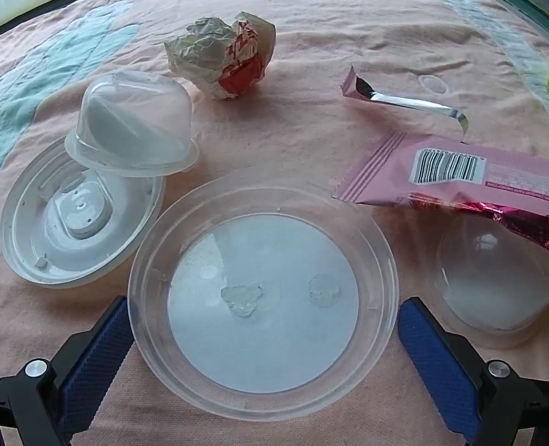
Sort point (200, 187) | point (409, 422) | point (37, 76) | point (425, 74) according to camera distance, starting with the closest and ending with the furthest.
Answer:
point (409, 422) → point (200, 187) → point (425, 74) → point (37, 76)

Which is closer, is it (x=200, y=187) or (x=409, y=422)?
(x=409, y=422)

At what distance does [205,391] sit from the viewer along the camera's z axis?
0.102 meters

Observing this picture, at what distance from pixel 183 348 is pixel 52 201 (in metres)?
0.113

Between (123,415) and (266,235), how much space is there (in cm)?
9.5

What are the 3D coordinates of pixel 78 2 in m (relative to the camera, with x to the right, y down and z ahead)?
(-0.320, -0.355, 0.364)

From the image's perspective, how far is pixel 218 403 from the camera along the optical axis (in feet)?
0.328

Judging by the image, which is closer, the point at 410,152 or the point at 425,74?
the point at 410,152

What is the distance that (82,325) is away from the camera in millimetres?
115

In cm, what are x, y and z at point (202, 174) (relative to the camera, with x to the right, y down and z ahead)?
(-3.5, -2.4, 15.7)

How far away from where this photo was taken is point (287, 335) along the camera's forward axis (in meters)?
0.113

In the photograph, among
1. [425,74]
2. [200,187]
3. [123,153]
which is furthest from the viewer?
[425,74]

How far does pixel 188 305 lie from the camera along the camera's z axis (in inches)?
4.74

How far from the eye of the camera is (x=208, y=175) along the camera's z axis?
15.6 centimetres

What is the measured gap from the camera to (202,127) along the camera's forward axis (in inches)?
6.93

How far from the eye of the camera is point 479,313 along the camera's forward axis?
106 mm

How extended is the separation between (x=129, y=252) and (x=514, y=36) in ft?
1.489

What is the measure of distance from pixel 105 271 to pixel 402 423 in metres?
0.126

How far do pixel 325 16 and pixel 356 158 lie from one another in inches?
7.59

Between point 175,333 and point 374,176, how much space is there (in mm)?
103

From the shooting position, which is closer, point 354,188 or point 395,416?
point 395,416

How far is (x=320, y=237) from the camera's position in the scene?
13.5 cm

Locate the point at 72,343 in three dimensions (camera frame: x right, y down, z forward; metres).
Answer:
(-0.059, 0.036, 0.077)
